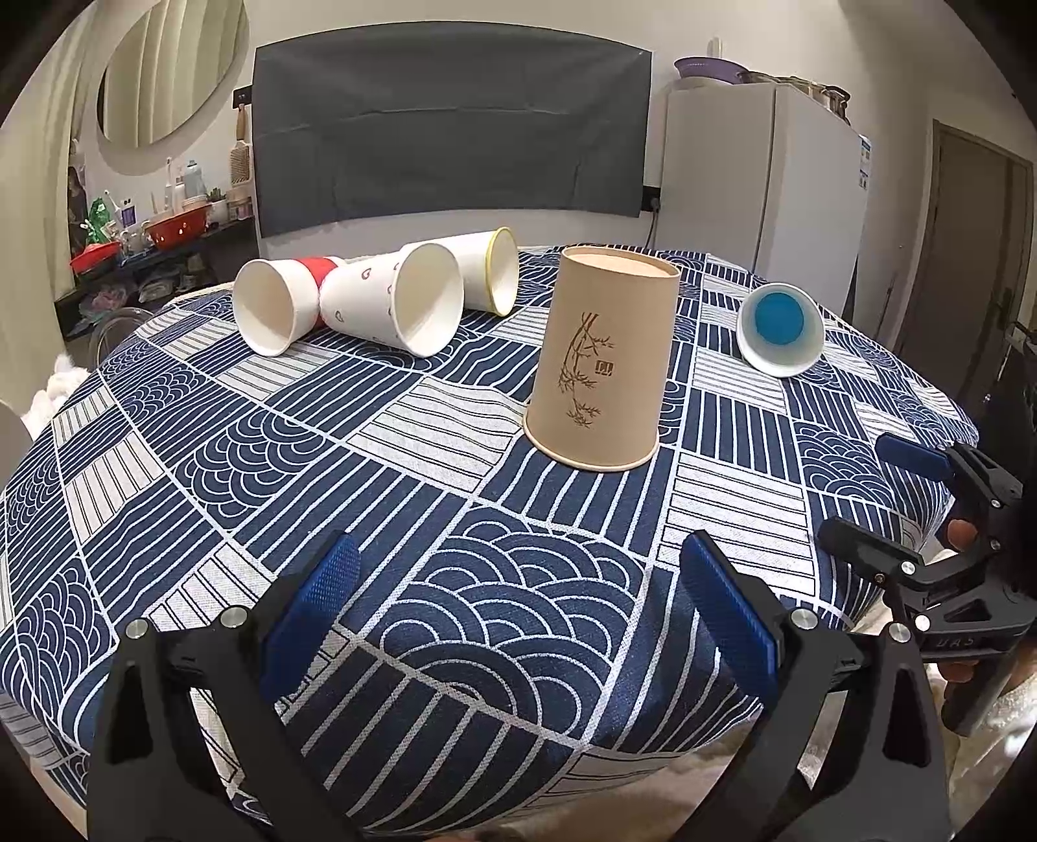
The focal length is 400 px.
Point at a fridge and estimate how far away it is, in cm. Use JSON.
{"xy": [765, 177], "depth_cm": 68.5}
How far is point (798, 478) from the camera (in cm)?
17.3
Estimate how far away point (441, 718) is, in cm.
8.6
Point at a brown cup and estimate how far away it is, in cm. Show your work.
Location: (599, 387)
Edges: (541, 351), (667, 368)
Apparent size = √((667 - 541)² + (368 - 351)²) = 127 px
Physical size ≈ 5.4 cm
Depth = focal length · physical size / apparent size = 400 · 5.4 / 127 = 17.0 cm
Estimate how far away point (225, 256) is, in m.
0.712
